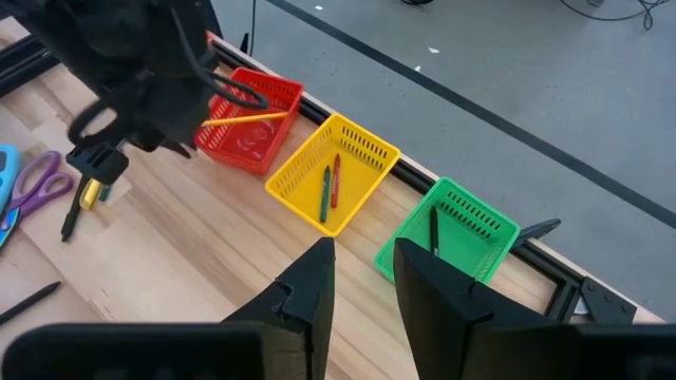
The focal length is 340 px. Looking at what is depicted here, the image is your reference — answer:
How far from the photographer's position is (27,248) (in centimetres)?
44.7

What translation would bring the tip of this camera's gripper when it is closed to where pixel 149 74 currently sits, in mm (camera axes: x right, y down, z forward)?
(-168, -119, 179)

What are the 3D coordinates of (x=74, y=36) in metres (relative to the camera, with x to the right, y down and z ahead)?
(-0.202, -0.121, 0.263)

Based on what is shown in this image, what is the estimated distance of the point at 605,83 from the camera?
170.6 centimetres

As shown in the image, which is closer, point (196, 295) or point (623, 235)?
point (196, 295)

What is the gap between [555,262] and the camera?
1.412 ft

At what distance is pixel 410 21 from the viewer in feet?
6.25

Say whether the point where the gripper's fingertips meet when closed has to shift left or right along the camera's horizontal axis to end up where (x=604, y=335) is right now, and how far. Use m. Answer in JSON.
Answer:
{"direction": "right", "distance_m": 0.018}

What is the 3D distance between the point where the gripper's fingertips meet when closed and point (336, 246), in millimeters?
351

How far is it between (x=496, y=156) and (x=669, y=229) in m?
0.70

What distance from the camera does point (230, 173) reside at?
0.51 m

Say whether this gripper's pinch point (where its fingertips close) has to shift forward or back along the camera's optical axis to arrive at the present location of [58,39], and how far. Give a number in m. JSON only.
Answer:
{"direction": "forward", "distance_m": 0.152}

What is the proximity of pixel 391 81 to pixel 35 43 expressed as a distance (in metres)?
1.38

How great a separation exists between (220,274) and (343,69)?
149.2cm

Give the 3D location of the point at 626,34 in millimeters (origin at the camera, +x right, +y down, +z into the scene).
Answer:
(1621, -879, 1887)

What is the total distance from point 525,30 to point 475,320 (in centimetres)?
230.0

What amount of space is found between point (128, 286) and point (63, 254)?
0.10m

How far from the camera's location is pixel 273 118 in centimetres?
54.1

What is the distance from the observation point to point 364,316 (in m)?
0.41

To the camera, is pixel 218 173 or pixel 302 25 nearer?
pixel 218 173

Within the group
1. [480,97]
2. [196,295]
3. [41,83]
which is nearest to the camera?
[196,295]

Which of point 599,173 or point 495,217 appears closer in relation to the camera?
point 495,217

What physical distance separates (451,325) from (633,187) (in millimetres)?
1844

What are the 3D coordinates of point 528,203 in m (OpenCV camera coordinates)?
(0.788, 0.044, 1.388)

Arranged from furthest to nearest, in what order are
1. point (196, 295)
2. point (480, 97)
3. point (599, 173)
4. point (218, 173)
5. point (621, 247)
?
1. point (480, 97)
2. point (599, 173)
3. point (621, 247)
4. point (218, 173)
5. point (196, 295)

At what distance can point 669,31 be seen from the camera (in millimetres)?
1899

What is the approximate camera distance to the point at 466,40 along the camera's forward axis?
1.84 m
